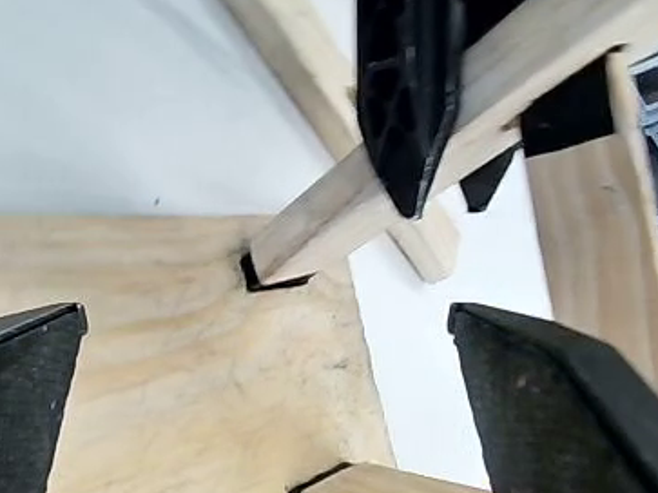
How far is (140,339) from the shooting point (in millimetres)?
179

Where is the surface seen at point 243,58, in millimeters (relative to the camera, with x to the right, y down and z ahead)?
(-43, -93, 278)

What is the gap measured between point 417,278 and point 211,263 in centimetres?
15.8

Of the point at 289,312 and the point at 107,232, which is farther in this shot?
the point at 289,312

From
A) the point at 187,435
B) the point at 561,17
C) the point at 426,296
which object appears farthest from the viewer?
the point at 426,296

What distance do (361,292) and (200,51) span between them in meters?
0.142

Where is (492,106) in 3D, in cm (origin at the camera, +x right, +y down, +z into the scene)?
(4.2, -3.6, 15.1)

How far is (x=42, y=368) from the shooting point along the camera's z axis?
0.078m

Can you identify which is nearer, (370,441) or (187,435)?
(187,435)

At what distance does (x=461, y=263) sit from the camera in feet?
1.232

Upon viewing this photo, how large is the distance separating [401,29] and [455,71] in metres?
0.017

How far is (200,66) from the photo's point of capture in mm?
254

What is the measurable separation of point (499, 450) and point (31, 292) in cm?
13.7

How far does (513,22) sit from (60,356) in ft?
0.430

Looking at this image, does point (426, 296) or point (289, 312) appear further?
point (426, 296)

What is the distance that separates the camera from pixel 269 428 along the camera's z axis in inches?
8.22

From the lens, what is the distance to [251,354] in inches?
8.36

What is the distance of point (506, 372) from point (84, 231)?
0.144 metres

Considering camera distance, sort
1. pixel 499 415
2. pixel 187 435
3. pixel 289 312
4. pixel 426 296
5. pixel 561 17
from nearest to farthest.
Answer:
pixel 499 415, pixel 561 17, pixel 187 435, pixel 289 312, pixel 426 296

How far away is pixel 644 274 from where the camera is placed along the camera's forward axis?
0.151m

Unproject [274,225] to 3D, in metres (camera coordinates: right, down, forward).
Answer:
(-0.021, -0.008, 0.213)

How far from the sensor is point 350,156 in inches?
7.24

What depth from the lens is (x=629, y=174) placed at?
153mm
